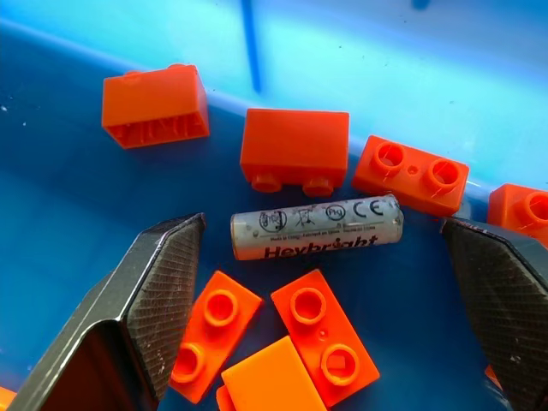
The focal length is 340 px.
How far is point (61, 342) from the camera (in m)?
0.05
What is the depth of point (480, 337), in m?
0.08
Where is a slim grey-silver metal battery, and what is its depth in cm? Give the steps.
Position in the image: (317, 226)
Edges: (231, 239), (404, 217)
Size in pixels = sqrt((404 - 231)^2 + (239 - 217)^2) = 174 px
Physical size ≈ 5.2 cm
Distance = focal length * physical size / size in pixels = 340 * 5.2 / 174 = 10.2 cm
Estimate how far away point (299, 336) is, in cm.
9.3
